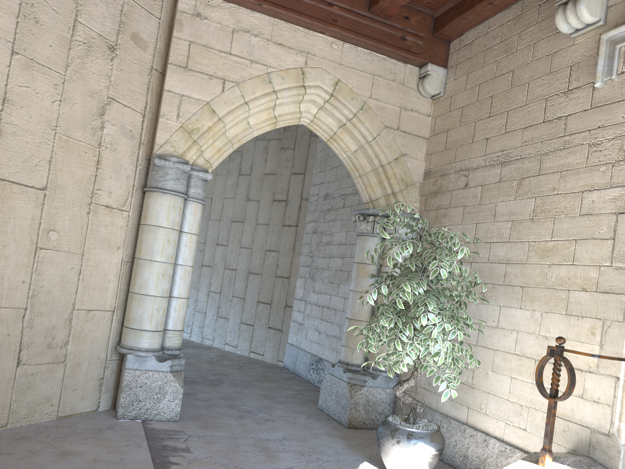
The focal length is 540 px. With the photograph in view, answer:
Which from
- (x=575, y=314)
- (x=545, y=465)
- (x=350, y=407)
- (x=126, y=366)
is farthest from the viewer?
(x=350, y=407)

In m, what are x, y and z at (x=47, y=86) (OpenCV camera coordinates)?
(-1.49, -0.97, 3.04)

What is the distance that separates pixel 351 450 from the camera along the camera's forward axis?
142 inches

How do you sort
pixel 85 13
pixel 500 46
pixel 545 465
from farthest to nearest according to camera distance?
pixel 500 46 > pixel 85 13 > pixel 545 465

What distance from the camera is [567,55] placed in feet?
10.5

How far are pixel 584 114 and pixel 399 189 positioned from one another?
1587 mm

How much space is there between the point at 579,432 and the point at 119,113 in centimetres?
328

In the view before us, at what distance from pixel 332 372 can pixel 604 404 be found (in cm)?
228

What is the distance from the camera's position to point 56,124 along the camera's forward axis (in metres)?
3.11

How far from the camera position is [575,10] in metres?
2.98

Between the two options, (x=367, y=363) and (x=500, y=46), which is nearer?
(x=367, y=363)

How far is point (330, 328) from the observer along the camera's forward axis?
5640 mm

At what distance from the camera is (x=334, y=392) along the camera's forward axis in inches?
175

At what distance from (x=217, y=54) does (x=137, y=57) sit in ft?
1.78

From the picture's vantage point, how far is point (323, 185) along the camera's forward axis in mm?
6416

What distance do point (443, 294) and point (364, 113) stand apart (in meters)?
1.75

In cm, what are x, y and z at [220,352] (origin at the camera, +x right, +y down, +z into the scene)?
(-122, 122, 713)

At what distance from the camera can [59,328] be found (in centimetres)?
329

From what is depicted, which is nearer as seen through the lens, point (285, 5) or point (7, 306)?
point (7, 306)

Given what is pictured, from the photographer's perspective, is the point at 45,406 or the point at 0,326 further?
the point at 45,406

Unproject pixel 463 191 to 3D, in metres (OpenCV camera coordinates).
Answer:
(1.10, -0.50, 3.93)

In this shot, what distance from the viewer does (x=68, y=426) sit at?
3.24 metres

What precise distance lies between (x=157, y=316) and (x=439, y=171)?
2.38 metres
